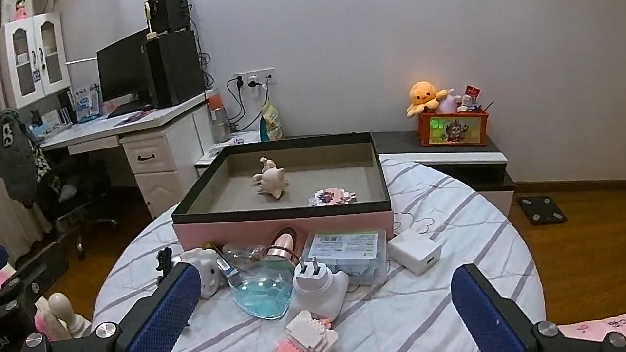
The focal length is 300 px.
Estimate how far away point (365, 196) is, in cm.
44.7
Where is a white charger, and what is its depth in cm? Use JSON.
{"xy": [415, 252], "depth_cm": 30.6}
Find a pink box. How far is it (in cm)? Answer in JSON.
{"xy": [281, 225], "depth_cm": 34.7}
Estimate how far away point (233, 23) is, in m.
1.408
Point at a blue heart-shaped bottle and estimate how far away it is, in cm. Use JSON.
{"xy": [262, 298], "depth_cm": 29.2}
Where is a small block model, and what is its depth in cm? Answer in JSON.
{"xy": [332, 196], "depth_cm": 41.1}
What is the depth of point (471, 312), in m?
0.088
